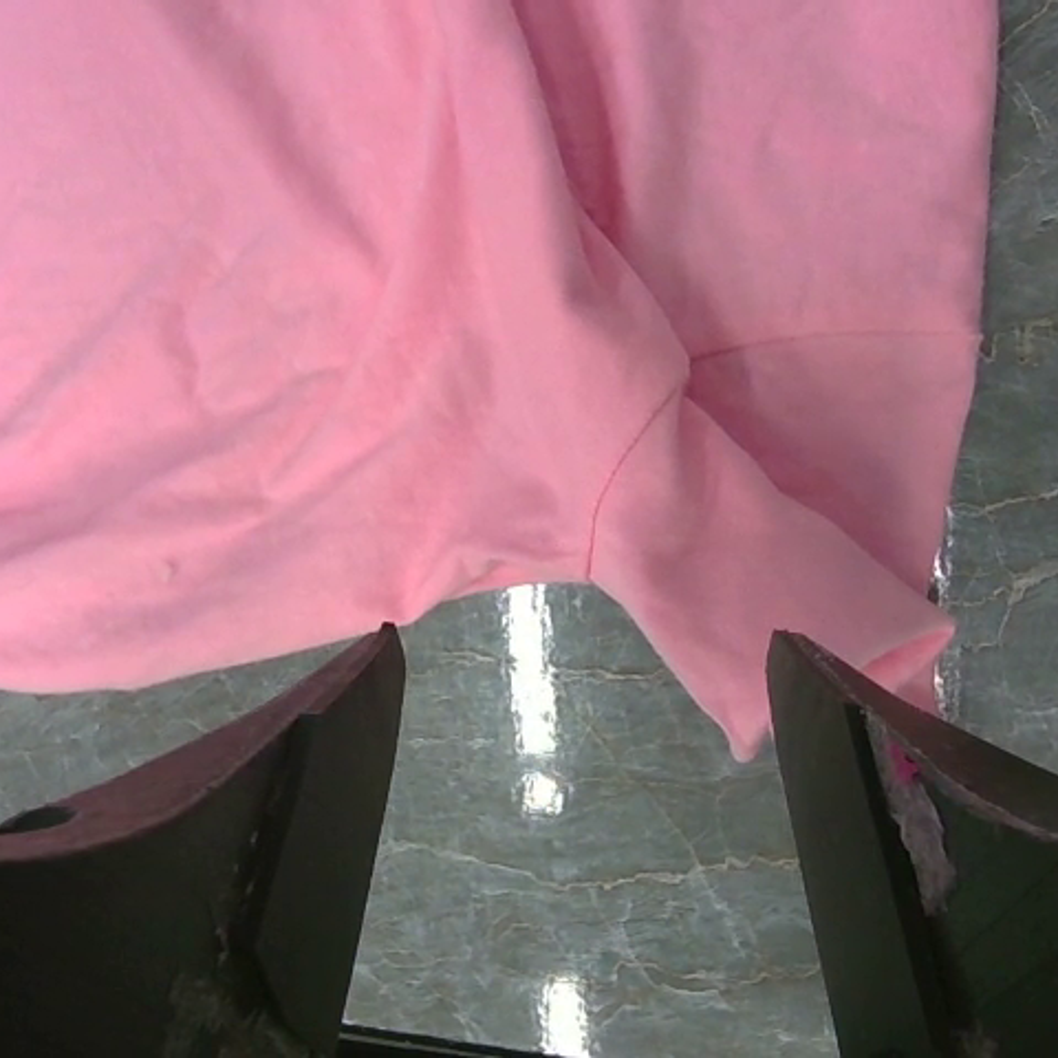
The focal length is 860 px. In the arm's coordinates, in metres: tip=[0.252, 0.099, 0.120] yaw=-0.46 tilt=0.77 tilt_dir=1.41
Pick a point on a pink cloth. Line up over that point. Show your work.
Pink cloth: at (318, 320)
Spot straight below the gripper: (671, 569)
Gap right in the image: about -0.115 m
Gap up in the image: about 0.070 m
Image right, in the arm's axes = (cos(yaw), sin(yaw)) = (cos(-0.46), sin(-0.46)) = (0.896, -0.444)
Image up, in the arm's axes = (-sin(yaw), cos(yaw)) = (0.444, 0.896)
Move = gap right * image right + gap up * image up = -0.115 * (0.896, -0.444) + 0.070 * (0.444, 0.896) = (-0.072, 0.114) m
Goal = tip + move = (0.252, 0.099) + (-0.072, 0.114) = (0.180, 0.213) m
Distance to move = sqrt((-0.072)^2 + 0.114^2) = 0.135 m
Already lined up (within 0.02 m)? 0.135 >= 0.02, so no
